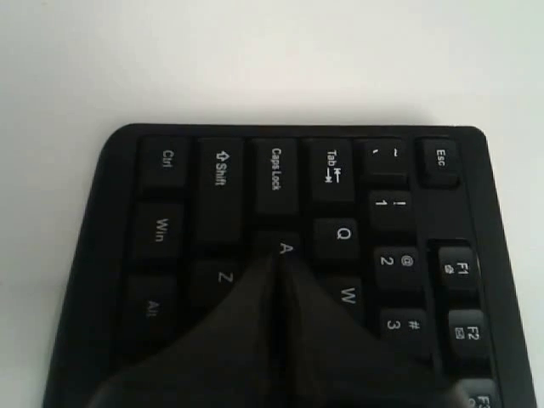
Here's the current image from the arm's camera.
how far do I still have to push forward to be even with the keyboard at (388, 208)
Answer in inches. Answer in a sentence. The fingertips would draw level with the keyboard at (388, 208) after a forward move of 0.9 inches.
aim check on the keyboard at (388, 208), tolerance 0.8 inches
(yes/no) No
